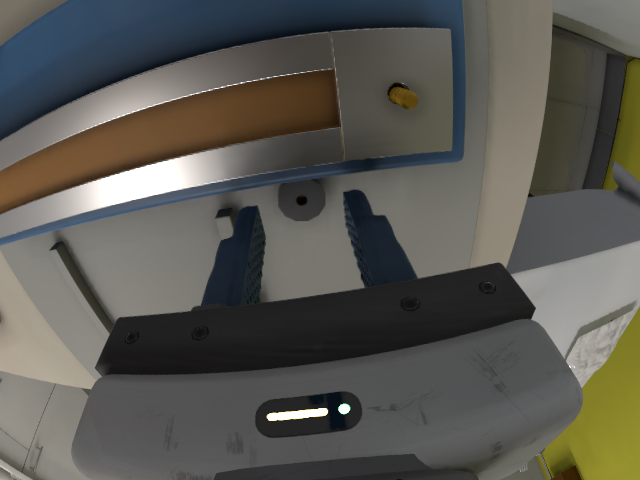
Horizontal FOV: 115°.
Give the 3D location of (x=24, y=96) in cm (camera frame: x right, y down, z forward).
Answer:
(-14.2, -6.9, 9.6)

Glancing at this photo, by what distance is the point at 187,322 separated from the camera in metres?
0.075

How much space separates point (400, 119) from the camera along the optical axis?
0.104m

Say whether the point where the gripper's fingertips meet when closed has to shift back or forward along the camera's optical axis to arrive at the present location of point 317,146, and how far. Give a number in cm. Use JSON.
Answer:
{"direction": "back", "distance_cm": 5.6}

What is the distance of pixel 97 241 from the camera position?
201 millimetres

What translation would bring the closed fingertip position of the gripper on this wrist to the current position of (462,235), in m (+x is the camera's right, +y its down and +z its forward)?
(0.115, 0.010, 0.060)

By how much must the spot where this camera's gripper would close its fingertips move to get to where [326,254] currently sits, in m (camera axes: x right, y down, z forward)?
(0.013, 0.023, 0.060)

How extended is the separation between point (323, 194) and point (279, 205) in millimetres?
26

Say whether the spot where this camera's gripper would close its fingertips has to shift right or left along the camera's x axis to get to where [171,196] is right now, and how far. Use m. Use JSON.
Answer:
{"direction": "left", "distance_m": 0.059}

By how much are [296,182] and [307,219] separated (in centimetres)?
2.4

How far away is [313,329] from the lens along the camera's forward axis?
0.226ft

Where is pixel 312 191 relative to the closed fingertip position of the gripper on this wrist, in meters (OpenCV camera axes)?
(0.004, -0.014, 0.015)

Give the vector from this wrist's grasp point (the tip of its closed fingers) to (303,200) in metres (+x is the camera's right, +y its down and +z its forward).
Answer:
(-0.001, -0.010, 0.025)

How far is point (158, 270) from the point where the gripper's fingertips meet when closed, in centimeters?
13.1

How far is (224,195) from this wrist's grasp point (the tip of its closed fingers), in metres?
0.060

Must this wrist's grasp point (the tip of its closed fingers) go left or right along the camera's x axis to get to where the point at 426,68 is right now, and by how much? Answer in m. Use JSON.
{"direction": "right", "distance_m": 0.045}

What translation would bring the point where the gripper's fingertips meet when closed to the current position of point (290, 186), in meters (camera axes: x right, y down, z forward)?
(-0.008, -0.017, 0.013)

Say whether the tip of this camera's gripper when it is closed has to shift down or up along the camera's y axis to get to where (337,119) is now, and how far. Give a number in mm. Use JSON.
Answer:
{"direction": "up", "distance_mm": 29}

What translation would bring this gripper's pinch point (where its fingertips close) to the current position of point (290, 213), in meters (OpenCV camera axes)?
(-0.008, -0.003, 0.022)

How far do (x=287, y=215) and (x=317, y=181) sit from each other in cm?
2.7
